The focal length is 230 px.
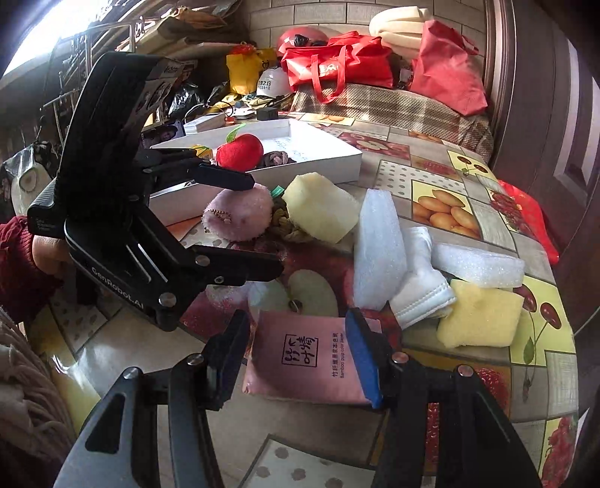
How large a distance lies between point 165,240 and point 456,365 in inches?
7.51

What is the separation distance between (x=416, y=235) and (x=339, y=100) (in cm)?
74.2

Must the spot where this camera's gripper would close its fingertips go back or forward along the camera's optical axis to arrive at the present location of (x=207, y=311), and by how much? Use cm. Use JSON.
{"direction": "forward", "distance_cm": 2.8}

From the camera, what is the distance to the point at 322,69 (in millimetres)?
604

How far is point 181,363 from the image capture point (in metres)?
0.07

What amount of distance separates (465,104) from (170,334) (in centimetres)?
82.7

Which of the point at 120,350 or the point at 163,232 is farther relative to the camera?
the point at 120,350

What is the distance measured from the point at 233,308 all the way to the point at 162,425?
0.319 ft

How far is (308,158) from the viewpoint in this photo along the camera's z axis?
1.165ft

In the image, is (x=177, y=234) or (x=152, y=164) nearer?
(x=152, y=164)

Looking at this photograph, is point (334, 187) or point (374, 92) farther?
point (374, 92)

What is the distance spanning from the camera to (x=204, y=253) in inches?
4.05

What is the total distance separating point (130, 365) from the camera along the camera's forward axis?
11.7cm

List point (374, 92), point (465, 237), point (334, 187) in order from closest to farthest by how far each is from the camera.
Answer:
1. point (334, 187)
2. point (465, 237)
3. point (374, 92)

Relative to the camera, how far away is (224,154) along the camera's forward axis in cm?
26.3

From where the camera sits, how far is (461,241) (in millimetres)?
212

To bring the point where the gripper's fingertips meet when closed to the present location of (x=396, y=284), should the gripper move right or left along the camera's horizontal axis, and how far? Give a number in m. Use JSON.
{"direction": "right", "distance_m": 0.058}

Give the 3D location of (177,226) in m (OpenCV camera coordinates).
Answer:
(-0.132, -0.031, 0.229)

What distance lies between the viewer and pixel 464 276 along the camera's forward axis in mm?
117

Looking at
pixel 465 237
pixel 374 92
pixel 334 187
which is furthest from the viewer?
pixel 374 92

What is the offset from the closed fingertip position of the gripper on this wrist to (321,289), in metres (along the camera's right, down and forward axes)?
(0.017, -0.011, 0.041)

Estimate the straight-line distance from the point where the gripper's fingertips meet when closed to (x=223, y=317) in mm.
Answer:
59

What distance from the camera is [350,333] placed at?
0.11 metres

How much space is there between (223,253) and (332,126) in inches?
22.33

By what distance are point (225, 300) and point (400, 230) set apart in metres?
0.13

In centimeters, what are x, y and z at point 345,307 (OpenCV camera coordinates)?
(3.4, 3.7, 15.8)

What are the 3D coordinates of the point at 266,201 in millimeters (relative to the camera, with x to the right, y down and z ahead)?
(-27, -47, 197)
